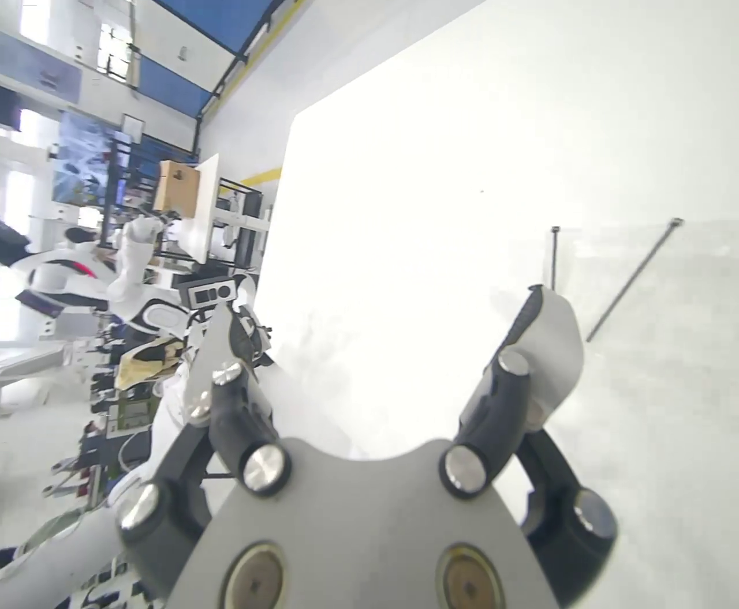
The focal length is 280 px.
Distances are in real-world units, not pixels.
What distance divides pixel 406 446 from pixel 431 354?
0.12 m

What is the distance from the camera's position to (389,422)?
33.7 centimetres

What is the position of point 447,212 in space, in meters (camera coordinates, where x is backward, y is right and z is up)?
(-0.310, 0.088, 0.094)

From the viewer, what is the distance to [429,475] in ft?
0.19

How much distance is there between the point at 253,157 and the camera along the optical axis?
2.33 m

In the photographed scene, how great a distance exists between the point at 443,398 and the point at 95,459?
500.8 centimetres

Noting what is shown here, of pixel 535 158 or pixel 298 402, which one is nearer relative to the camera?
pixel 535 158

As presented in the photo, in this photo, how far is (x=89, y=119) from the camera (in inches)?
122.97

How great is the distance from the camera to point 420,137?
1.137 feet

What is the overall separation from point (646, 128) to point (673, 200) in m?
0.06

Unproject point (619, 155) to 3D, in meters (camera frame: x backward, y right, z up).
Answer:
(-0.205, 0.193, 0.108)

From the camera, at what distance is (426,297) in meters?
0.32

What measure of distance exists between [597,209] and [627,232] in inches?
1.11

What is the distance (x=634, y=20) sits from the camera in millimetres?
202

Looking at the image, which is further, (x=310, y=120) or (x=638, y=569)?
(x=310, y=120)

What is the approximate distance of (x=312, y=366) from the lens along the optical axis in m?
0.47

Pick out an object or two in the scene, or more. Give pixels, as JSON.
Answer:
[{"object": "thin black zip tie", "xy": [553, 260]}]

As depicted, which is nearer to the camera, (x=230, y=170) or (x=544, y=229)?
(x=544, y=229)
